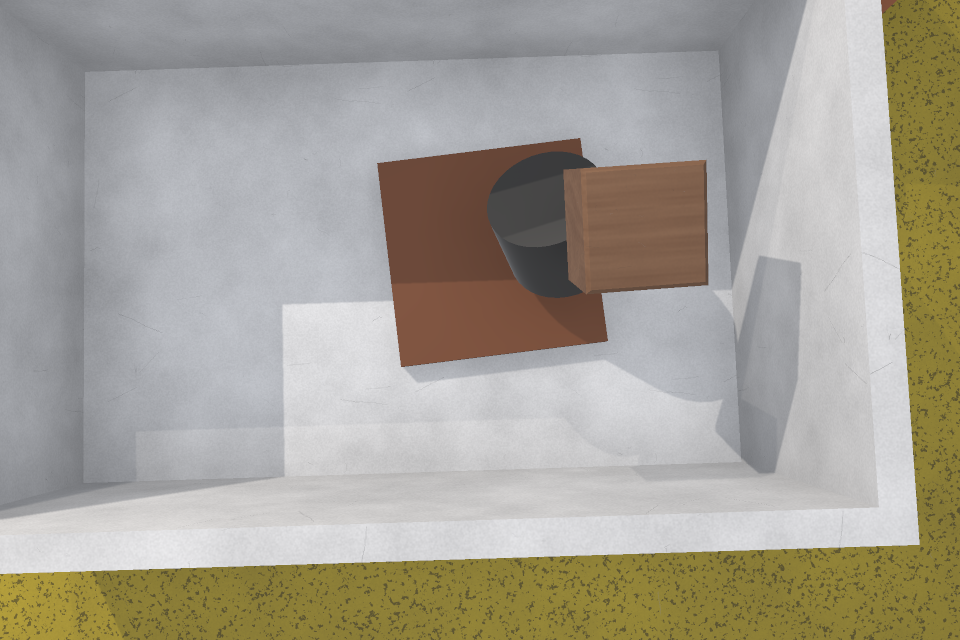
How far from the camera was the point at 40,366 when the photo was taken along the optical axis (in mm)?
306

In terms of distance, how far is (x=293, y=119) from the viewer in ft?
1.14

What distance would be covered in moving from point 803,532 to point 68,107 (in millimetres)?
323

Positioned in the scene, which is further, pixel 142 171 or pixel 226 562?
pixel 142 171

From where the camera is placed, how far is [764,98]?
294 millimetres

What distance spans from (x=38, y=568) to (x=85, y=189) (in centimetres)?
18.5

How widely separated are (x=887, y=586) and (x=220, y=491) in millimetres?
276

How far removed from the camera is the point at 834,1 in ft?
0.77

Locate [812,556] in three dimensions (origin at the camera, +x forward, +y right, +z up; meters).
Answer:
(0.335, 0.141, -0.100)

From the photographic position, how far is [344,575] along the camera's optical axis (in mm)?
335

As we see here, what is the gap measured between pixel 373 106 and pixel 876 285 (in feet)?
0.71

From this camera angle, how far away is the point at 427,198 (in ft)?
1.10

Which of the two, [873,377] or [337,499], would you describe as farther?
[337,499]

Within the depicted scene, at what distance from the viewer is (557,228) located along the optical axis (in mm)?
285

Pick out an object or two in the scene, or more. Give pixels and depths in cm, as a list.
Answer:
- tile (468, 264): 33.4 cm

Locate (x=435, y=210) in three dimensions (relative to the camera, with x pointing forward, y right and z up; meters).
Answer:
(0.336, -0.019, 0.047)

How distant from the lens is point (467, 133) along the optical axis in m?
0.35

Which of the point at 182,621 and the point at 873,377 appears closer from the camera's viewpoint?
the point at 873,377
